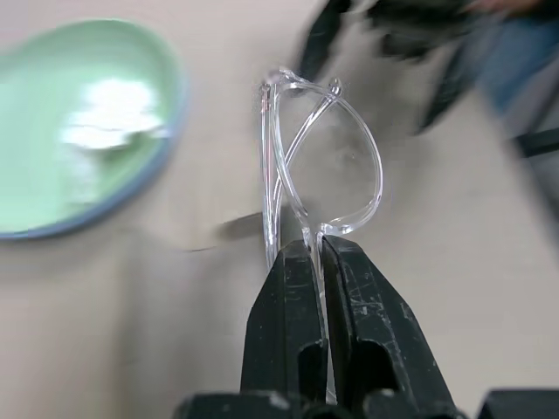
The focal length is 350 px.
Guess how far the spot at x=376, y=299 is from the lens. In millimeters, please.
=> 68 mm
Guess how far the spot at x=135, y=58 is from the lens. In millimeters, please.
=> 269 mm
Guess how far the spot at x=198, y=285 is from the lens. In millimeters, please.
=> 198 mm
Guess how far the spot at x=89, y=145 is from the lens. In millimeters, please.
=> 242 mm
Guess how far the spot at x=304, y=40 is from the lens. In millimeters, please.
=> 212 mm
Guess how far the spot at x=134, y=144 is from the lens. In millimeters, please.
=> 234 mm
